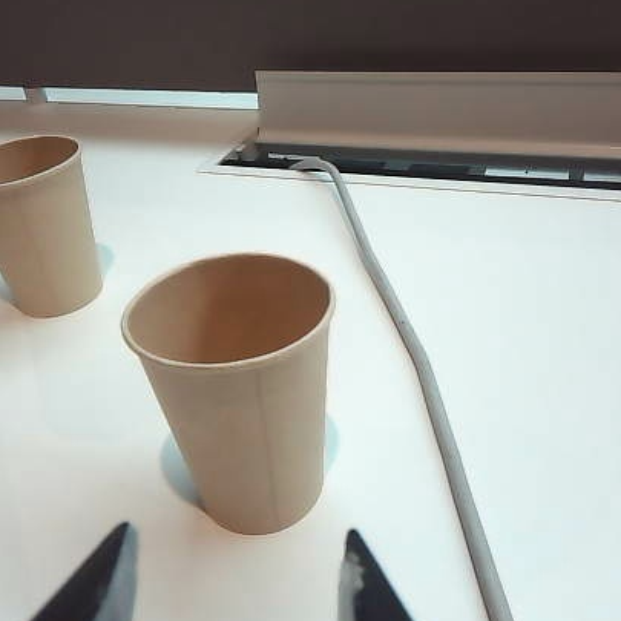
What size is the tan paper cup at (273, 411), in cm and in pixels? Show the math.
Actual size ~ 10.6 cm
Endpoints: (202, 260), (315, 498)
Size in pixels = sqrt((315 - 202)**2 + (498 - 260)**2) = 263 px
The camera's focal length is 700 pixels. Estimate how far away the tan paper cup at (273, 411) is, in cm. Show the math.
Distance from the camera = focal length * actual size / size in pixels = 700 * 10.6 / 263 = 28.2 cm
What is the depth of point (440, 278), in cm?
42.1
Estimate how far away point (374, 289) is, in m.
0.419
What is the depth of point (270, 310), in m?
0.282
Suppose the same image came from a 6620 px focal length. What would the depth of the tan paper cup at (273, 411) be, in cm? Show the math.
Distance from the camera = focal length * actual size / size in pixels = 6620 * 10.6 / 263 = 266.8 cm
